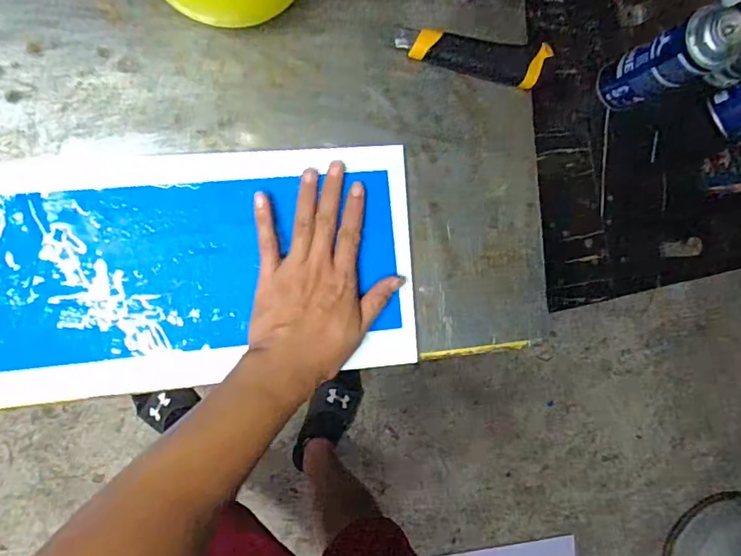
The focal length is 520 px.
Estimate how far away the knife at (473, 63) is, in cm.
48.0
